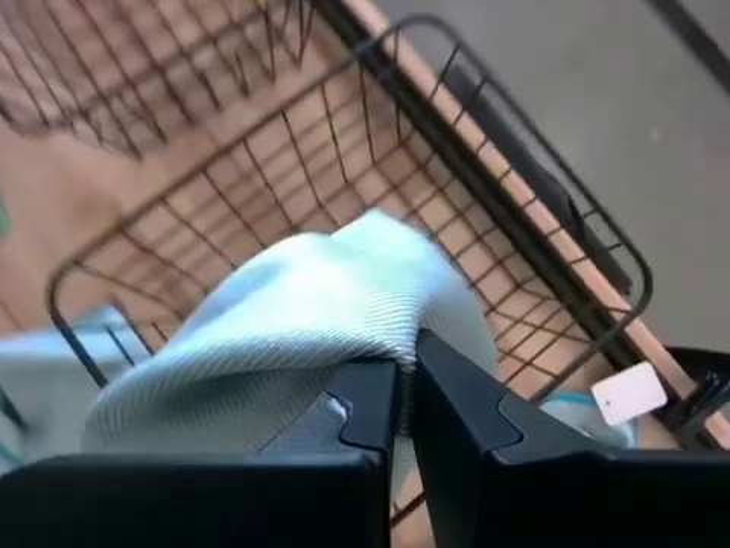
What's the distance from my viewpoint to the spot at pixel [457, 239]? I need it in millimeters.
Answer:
Roughly 407mm.
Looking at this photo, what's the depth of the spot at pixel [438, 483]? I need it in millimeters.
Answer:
Its depth is about 80mm.
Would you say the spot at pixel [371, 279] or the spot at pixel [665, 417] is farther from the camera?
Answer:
That's the spot at pixel [665, 417].
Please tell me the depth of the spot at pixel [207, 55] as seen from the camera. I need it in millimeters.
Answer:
Approximately 415mm.
